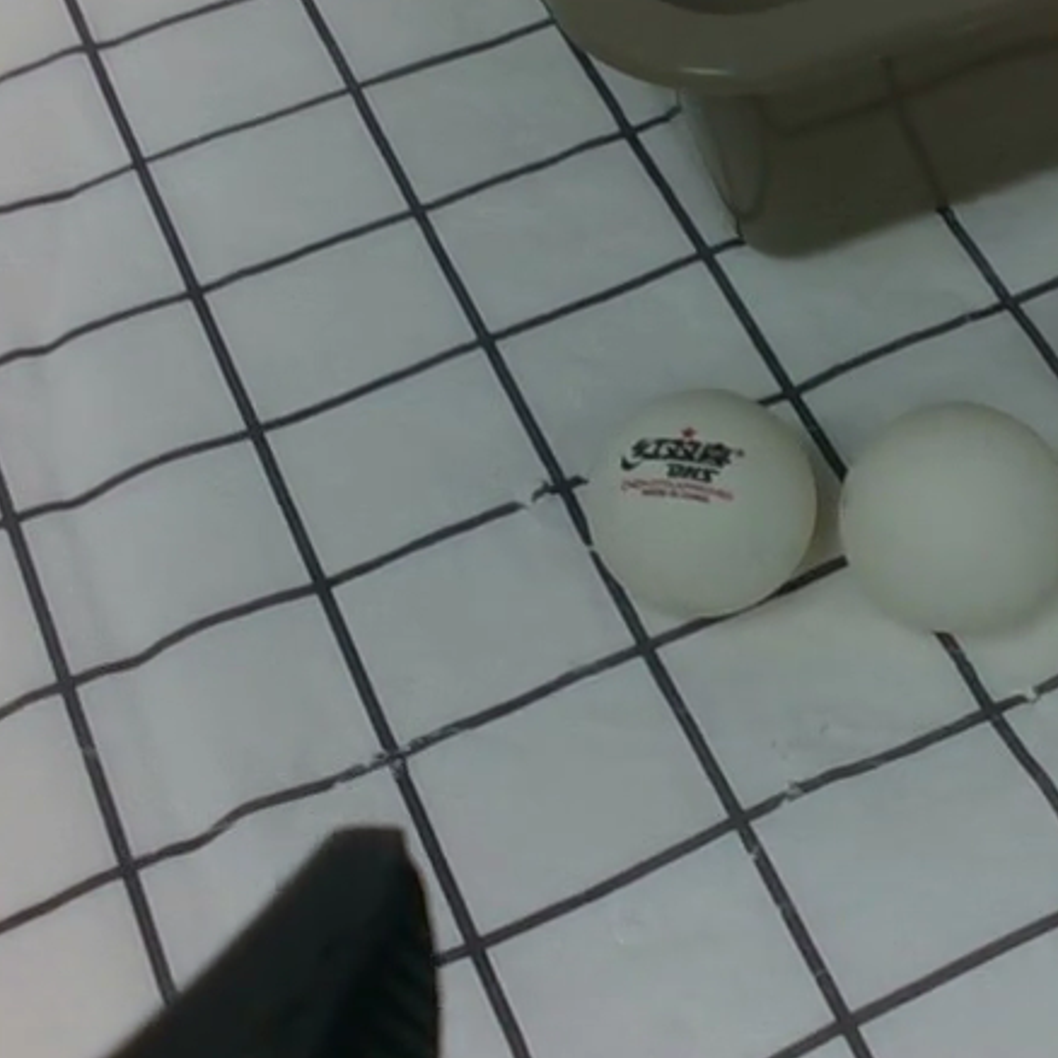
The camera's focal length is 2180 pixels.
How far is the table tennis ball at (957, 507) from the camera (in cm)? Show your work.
True size ≈ 3.8 cm
Edge pixels: (957, 404), (957, 631)
Apparent size = 631 - 404 = 227 px
Distance from the camera = focal length · true size / apparent size = 2180 · 3.8 / 227 = 36.5 cm
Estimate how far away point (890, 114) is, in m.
0.391
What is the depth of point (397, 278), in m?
0.436
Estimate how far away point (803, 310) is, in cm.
42.6
